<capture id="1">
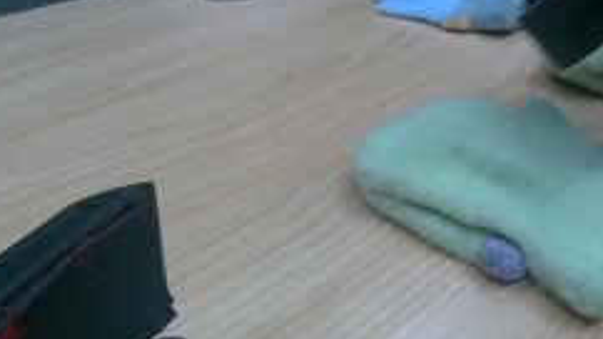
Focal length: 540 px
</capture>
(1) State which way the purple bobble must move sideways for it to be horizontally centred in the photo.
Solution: left
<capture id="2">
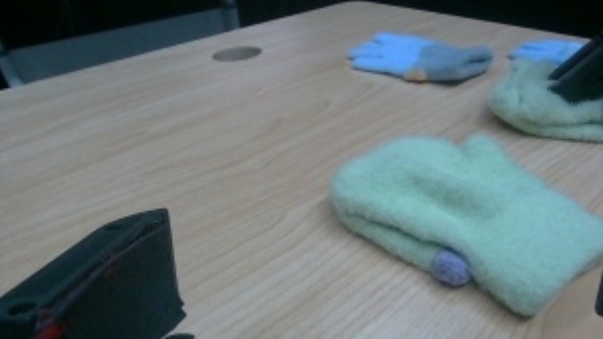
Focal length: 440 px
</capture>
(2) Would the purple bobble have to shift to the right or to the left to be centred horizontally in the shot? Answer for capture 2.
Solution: left
